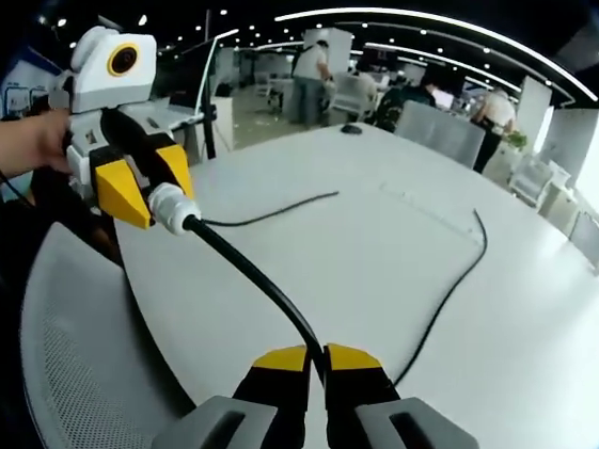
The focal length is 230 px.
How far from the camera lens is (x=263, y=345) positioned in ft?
0.788

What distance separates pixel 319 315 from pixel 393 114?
245.9 centimetres

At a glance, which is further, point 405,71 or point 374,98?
point 405,71

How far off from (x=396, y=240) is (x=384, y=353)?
0.224 metres

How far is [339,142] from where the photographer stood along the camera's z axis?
0.811 m

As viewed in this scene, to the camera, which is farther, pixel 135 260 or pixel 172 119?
pixel 172 119

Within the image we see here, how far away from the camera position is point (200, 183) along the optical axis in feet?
1.728

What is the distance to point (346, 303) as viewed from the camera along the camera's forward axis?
291 mm

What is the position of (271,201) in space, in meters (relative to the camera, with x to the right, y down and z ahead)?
(-0.059, -0.050, 0.474)

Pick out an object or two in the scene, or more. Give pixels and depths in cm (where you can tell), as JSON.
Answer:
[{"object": "cable", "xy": [257, 275]}, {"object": "gland", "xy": [173, 209], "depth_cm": 10.4}]

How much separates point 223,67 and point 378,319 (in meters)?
5.988

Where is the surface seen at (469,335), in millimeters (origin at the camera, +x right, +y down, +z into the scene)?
(255, 164, 238)

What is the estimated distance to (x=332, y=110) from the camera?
287.4 centimetres

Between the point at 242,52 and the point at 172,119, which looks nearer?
the point at 172,119

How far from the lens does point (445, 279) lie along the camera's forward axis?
324mm

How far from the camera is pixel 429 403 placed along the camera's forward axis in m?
0.171

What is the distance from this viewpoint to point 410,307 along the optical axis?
11.20 inches

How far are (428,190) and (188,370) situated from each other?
0.684 metres
